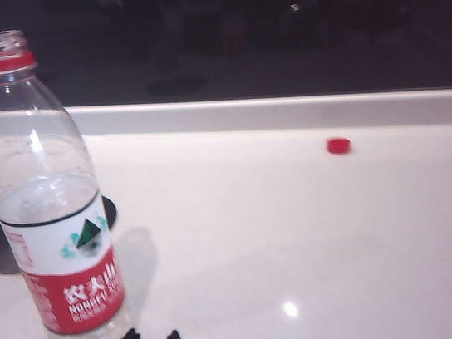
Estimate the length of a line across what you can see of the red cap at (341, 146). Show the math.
Real size ~ 3.6 cm
Edge pixels: (326, 146), (351, 146)
Size in the image = 351 - 326 = 25 px
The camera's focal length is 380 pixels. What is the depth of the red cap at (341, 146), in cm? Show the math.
Distance = focal length * real size / size in the image = 380 * 3.6 / 25 = 54.7 cm
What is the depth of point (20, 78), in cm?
19.7
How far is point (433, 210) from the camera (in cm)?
41.4
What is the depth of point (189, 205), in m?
0.477
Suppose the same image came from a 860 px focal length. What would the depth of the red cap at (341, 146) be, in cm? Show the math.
Distance = focal length * real size / size in the image = 860 * 3.6 / 25 = 123.8 cm
